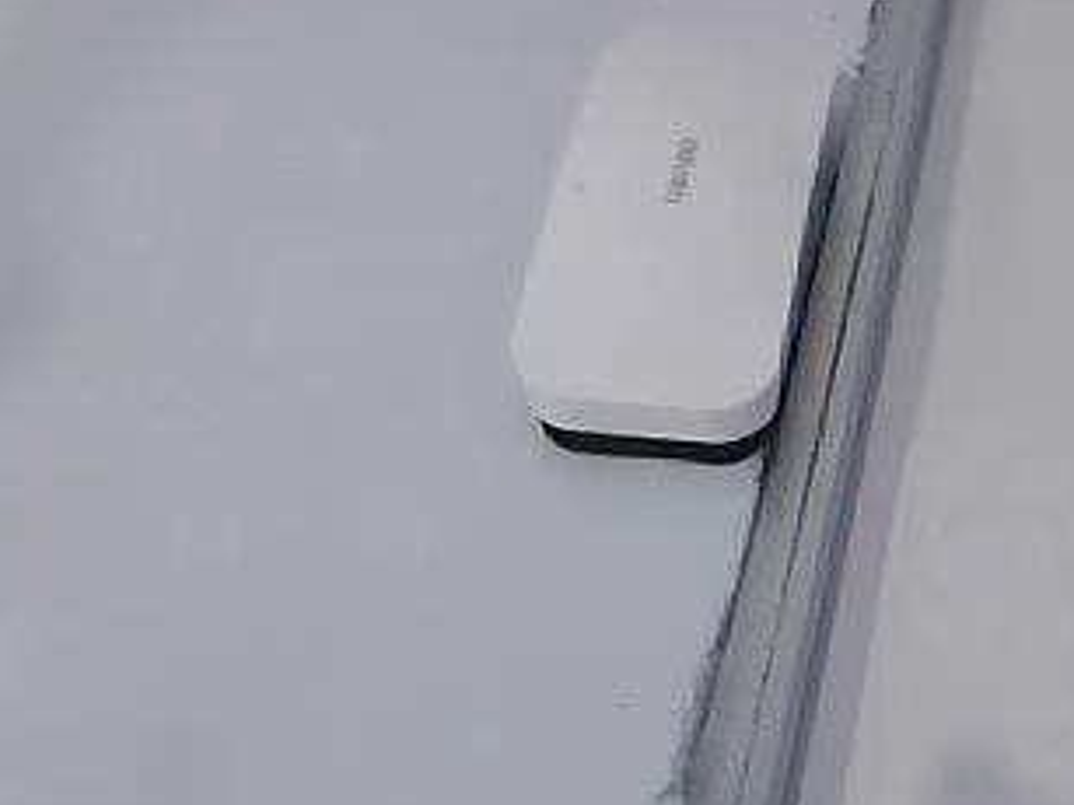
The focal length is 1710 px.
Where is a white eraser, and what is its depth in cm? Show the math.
Pixel: (666, 271)
Endpoints: (548, 219), (803, 264)
Apparent span = √((803 - 548)² + (264 - 219)²) = 259 px
True span ≈ 6.4 cm
Depth = focal length × true span / apparent span = 1710 × 6.4 / 259 = 42.3 cm
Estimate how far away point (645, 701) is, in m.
0.367
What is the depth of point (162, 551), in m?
0.396
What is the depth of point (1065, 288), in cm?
44.5
